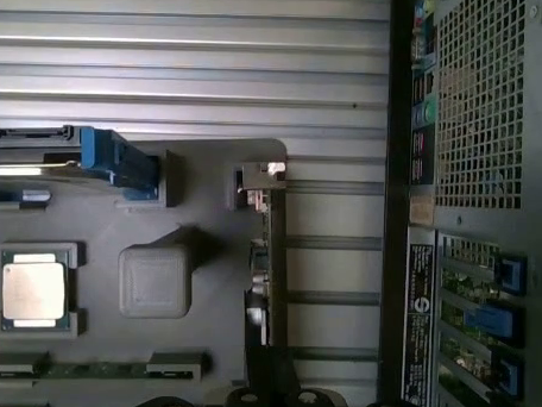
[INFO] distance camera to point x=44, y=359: 31.5cm
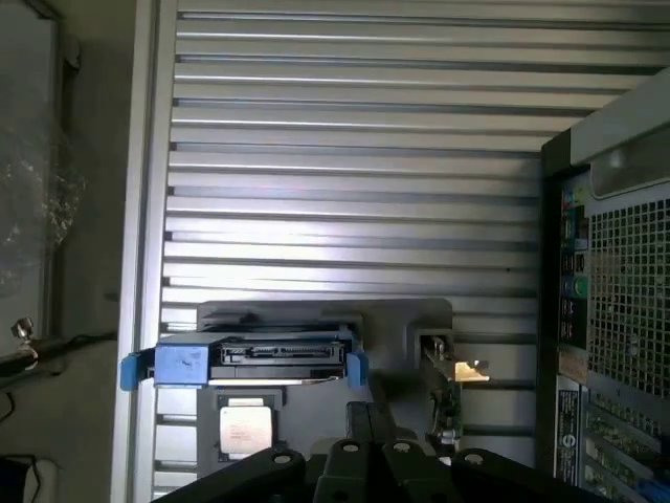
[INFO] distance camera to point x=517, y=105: 36.6cm
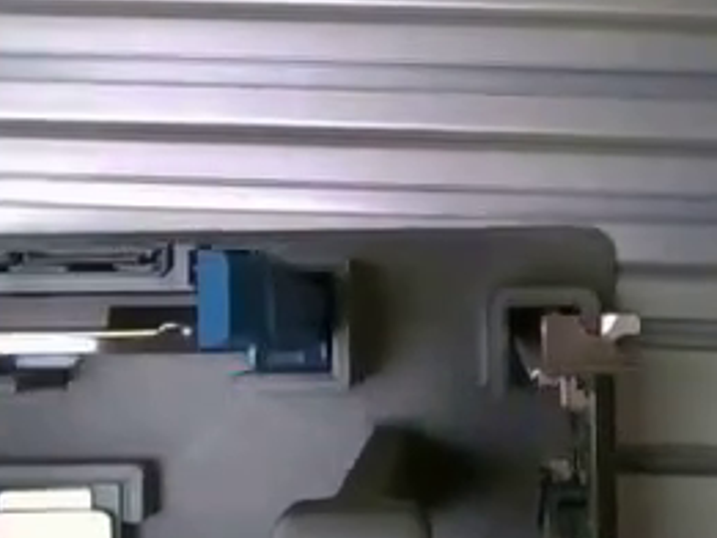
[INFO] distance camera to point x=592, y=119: 34.5cm
